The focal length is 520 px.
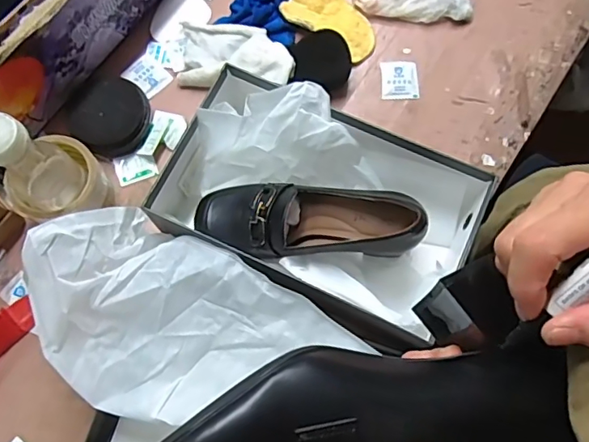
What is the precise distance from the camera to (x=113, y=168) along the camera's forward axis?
1.967ft

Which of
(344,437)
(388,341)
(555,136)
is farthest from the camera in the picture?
(555,136)

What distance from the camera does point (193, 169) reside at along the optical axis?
1.845 ft

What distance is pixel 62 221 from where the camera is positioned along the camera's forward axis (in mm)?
452

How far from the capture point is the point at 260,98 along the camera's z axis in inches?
20.52

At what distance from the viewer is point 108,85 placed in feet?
1.93

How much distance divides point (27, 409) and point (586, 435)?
49.9 centimetres

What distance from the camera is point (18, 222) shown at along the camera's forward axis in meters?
0.55

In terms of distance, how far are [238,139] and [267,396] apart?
358mm

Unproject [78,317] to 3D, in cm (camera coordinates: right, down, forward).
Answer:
(-19.6, 8.8, 46.9)

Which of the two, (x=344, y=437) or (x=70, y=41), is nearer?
(x=344, y=437)

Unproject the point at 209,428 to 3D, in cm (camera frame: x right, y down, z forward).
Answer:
(-3.7, 9.0, 22.7)

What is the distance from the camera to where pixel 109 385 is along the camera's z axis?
48.1 centimetres

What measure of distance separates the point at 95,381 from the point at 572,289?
0.41 meters

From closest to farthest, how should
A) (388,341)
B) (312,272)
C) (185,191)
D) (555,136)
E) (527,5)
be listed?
(388,341)
(312,272)
(185,191)
(527,5)
(555,136)

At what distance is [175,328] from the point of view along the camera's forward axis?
49.4 cm

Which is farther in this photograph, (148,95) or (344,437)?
(148,95)

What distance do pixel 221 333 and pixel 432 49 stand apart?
1.411 ft

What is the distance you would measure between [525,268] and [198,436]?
0.16 meters

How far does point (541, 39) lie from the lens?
0.65 meters

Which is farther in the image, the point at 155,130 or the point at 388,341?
the point at 155,130

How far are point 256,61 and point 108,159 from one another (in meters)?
0.20

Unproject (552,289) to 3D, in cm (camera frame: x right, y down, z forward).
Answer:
(12.2, 3.2, 25.3)
